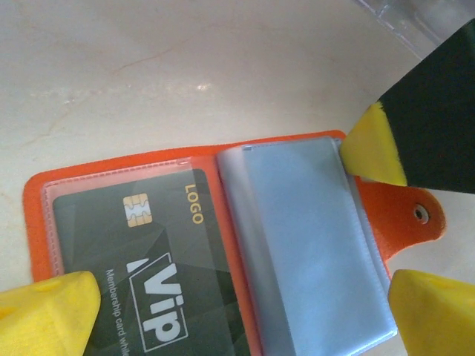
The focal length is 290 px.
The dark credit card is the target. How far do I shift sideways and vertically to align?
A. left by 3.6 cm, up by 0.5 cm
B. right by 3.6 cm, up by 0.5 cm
A
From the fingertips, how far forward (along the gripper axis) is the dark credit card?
2.0 cm
